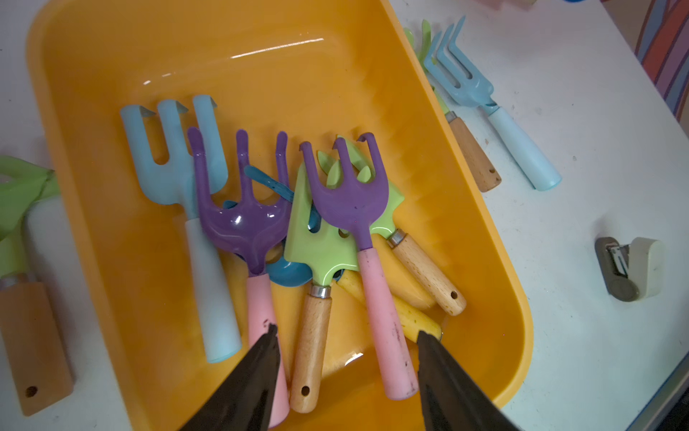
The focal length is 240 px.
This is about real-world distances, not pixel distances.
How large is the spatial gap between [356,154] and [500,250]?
0.456 feet

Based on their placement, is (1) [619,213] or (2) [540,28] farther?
(2) [540,28]

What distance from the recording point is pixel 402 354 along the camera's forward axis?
0.179 m

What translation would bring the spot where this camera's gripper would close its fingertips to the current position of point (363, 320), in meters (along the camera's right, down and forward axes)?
(0.016, 0.042, 0.125)

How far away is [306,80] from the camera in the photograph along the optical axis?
0.248m

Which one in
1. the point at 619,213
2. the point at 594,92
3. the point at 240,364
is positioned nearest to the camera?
the point at 240,364

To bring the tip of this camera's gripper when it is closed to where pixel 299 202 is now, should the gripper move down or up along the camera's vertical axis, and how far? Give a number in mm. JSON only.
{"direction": "up", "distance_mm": 58}

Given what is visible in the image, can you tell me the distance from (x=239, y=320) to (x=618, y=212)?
448mm

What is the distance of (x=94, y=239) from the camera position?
13.5cm

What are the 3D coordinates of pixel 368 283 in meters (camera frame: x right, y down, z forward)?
(0.019, 0.053, 0.193)

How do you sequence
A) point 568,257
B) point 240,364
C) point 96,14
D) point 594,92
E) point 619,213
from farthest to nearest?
point 594,92, point 619,213, point 568,257, point 96,14, point 240,364

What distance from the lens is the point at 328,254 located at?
205mm

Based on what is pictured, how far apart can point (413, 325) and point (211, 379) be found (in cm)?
16.5

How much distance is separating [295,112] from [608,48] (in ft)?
1.525

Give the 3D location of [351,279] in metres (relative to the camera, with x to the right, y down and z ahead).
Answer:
(0.005, 0.054, 0.206)

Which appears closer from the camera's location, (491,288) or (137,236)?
(137,236)

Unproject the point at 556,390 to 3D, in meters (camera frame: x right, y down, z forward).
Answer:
(0.215, 0.170, 0.245)

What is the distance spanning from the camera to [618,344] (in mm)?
268

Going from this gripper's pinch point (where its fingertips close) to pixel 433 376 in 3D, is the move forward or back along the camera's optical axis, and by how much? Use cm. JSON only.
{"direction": "back", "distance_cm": 1.8}

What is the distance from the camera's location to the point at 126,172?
0.593 feet

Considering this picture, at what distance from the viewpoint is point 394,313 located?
0.616 ft

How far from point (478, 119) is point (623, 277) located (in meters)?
0.228

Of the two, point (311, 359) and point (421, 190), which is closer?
point (311, 359)

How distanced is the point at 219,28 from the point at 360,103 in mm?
140

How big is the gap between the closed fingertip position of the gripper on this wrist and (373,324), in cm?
9.9

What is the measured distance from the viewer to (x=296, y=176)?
0.752ft

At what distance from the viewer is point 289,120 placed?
9.36 inches
